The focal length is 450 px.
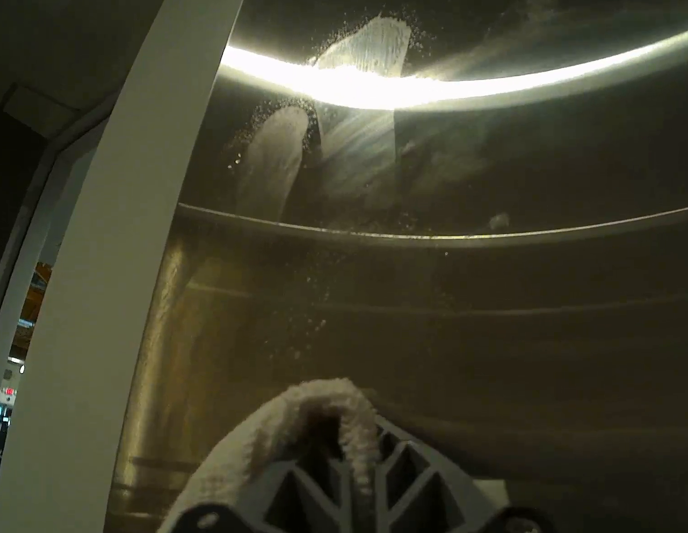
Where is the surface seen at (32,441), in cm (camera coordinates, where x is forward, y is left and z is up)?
(32.7, 25.7, -13.9)

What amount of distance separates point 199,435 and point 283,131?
0.426 feet

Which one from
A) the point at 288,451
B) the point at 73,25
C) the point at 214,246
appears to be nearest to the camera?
the point at 288,451

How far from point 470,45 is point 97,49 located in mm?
1966

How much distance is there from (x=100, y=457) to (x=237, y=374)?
0.185 metres

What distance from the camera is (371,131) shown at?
0.165 metres

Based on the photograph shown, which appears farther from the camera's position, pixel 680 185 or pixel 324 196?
pixel 324 196

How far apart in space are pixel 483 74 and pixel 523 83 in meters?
0.016

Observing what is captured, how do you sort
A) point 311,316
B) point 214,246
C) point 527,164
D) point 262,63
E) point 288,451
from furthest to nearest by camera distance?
1. point 262,63
2. point 214,246
3. point 311,316
4. point 527,164
5. point 288,451

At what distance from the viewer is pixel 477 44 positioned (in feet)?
0.506

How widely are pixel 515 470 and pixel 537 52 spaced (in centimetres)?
12.7

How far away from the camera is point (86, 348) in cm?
32.9

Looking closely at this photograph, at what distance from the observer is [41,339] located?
0.390 metres

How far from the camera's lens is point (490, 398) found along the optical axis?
10.1cm

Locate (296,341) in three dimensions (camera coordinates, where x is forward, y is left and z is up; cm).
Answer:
(14.2, 1.6, -2.4)

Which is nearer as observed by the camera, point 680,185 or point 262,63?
point 680,185

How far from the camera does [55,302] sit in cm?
40.3

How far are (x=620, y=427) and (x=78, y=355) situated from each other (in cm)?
36.5

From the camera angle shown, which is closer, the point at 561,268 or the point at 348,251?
the point at 561,268

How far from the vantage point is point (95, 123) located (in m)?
1.636

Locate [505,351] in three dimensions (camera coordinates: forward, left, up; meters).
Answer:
(0.104, -0.039, -0.020)

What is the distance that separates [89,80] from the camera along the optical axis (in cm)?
153.1

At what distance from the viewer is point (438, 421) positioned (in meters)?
0.106
